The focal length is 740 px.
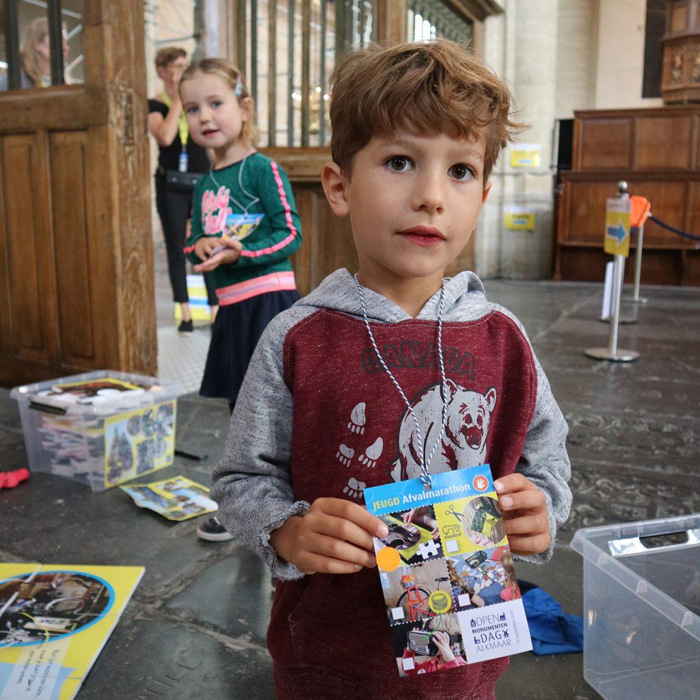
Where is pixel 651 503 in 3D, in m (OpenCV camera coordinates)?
(0.96, 0.49, 2.37)

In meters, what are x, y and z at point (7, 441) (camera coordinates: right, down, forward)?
(-1.33, 0.36, 2.89)

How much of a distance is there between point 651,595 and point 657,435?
198 centimetres

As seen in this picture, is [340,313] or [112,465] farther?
[112,465]

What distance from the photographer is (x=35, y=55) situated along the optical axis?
344 centimetres

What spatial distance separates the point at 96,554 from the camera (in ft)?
6.43

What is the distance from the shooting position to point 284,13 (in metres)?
14.8

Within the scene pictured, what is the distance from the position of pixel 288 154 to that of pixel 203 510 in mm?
2488

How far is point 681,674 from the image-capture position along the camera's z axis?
128cm

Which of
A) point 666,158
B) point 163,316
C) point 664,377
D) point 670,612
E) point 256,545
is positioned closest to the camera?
point 256,545

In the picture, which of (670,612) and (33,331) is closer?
(670,612)

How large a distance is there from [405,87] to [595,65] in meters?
14.9

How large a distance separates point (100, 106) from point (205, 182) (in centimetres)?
97

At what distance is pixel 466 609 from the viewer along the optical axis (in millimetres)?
823

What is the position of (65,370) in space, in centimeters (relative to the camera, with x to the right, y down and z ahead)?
(-126, 9, 329)

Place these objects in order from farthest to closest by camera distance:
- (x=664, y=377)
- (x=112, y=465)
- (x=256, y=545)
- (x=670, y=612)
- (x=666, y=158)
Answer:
1. (x=666, y=158)
2. (x=664, y=377)
3. (x=112, y=465)
4. (x=670, y=612)
5. (x=256, y=545)

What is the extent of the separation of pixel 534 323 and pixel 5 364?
404 cm

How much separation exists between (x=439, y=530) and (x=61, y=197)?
2811mm

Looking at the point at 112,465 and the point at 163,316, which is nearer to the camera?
the point at 112,465

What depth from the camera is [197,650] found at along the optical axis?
1.56 meters

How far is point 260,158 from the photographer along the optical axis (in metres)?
2.20

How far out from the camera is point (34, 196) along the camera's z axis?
3.28 m

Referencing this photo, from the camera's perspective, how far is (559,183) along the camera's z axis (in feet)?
32.0
